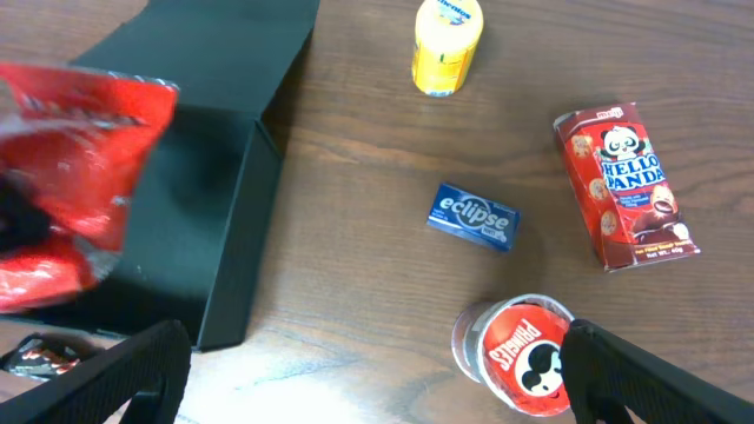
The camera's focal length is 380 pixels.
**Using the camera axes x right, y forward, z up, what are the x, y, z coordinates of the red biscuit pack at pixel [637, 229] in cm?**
(21.8, 31.2, -1.6)

